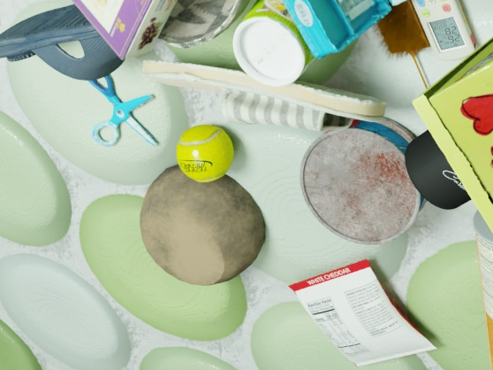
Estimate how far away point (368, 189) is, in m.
0.821
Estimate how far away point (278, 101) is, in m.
0.795
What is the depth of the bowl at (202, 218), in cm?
100.7
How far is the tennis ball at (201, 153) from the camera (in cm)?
92.9
